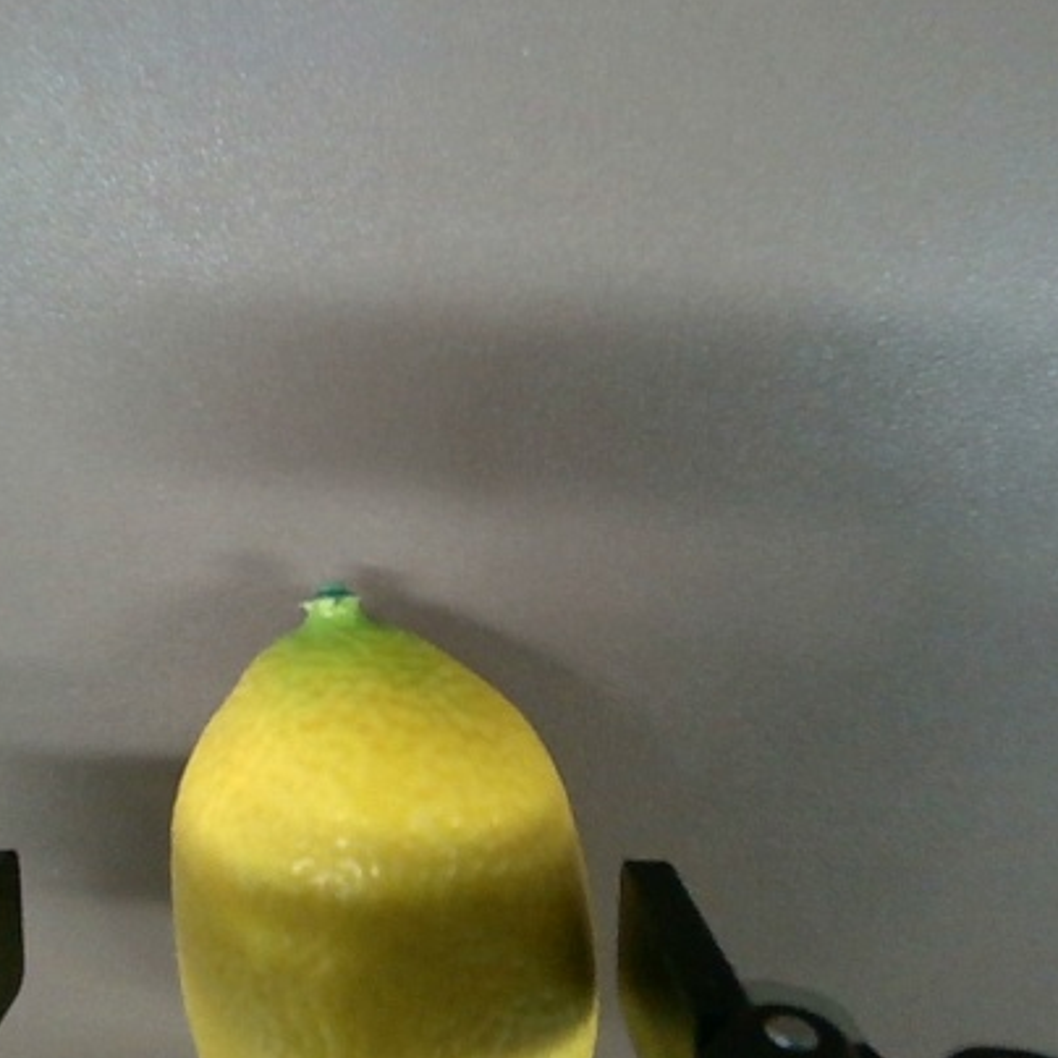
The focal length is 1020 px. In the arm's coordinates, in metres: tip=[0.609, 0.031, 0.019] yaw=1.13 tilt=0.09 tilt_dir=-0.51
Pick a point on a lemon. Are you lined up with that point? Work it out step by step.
Lemon: at (383, 875)
Spot straight below the gripper: (321, 908)
Gap right in the image ≈ 0.011 m
Gap up in the image ≈ 0.023 m
Image right, in the arm's axes = (cos(yaw), sin(yaw)) = (cos(1.13), sin(1.13)) = (0.427, 0.904)
Image up, in the arm's axes = (-sin(yaw), cos(yaw)) = (-0.904, 0.427)
Move = gap right * image right + gap up * image up = 0.011 * (0.427, 0.904) + 0.023 * (-0.904, 0.427) = (-0.016, 0.020) m
New position = tip + move = (0.609, 0.031) + (-0.016, 0.020) = (0.593, 0.051) m
Distance to move = sqrt((-0.016)^2 + 0.020^2) = 0.026 m
Lined up (within 0.02 m)? 0.026 >= 0.02, so no
